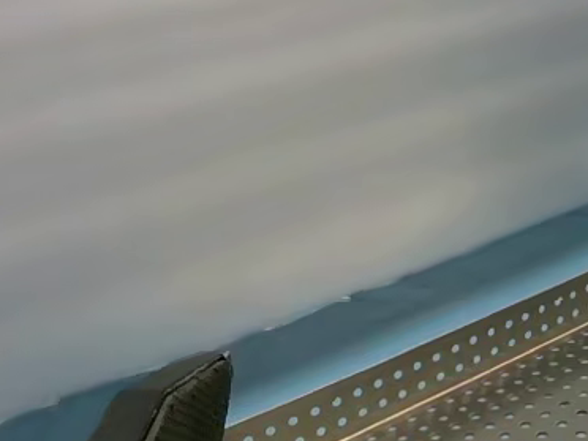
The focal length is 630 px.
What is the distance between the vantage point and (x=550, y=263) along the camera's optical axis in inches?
22.32

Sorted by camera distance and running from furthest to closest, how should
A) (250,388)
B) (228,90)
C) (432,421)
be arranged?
(228,90) → (250,388) → (432,421)

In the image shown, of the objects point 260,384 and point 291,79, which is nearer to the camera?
point 260,384

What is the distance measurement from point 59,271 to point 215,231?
0.447ft

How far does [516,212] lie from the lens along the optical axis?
0.687 meters

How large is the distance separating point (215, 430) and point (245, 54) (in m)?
0.503

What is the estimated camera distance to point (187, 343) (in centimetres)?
58.8

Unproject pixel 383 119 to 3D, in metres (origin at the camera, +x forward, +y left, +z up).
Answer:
(0.618, -0.088, 0.098)

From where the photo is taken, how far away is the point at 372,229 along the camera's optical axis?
638 millimetres

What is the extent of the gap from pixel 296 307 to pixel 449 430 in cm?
28.4

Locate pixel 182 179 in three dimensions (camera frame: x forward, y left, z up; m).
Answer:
(0.571, 0.097, 0.035)

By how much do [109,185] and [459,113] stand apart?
34.6 cm

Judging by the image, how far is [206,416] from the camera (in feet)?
0.300

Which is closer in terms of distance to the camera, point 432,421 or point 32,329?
point 432,421

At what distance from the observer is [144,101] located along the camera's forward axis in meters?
0.550

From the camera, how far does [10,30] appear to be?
514mm

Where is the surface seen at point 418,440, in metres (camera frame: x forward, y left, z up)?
(0.347, -0.072, -0.128)

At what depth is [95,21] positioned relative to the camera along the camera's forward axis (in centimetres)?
52.9

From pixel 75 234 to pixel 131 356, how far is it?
11.9cm

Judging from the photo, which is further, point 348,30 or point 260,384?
point 348,30

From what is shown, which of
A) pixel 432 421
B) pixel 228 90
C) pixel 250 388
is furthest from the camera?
pixel 228 90

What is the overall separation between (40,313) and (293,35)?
1.072 feet

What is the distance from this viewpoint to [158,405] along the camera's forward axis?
0.080 meters
